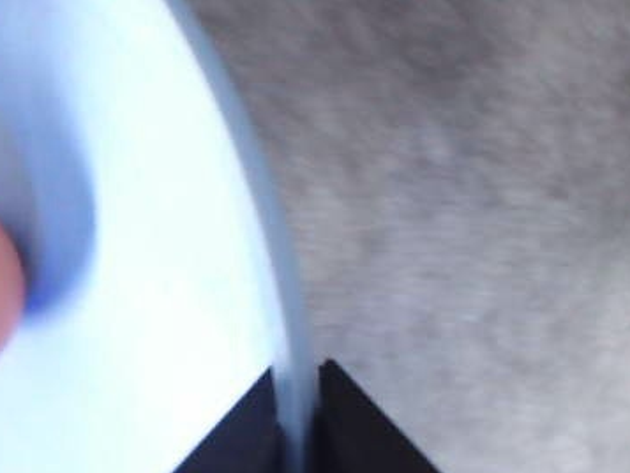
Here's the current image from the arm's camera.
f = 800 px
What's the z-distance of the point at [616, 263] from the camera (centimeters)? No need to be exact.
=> Approximately 16 centimetres
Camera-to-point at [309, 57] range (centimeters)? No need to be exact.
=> Approximately 19 centimetres
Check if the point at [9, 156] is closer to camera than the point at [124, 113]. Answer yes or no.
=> No
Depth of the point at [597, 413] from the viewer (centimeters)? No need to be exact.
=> Approximately 17 centimetres
